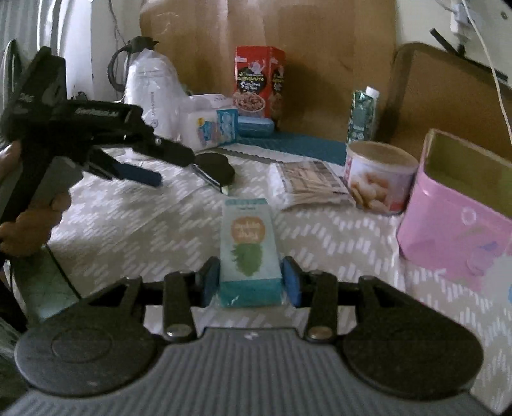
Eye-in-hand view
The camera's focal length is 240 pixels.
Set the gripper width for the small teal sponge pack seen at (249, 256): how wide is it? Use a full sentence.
In reality, the small teal sponge pack seen at (249, 256) is 3 cm wide.
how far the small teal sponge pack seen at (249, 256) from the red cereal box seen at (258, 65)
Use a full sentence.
The estimated distance from the red cereal box seen at (258, 65) to the small teal sponge pack seen at (249, 256) is 42 cm.
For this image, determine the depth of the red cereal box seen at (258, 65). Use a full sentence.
Measured from the camera, the red cereal box seen at (258, 65) is 42 cm away.
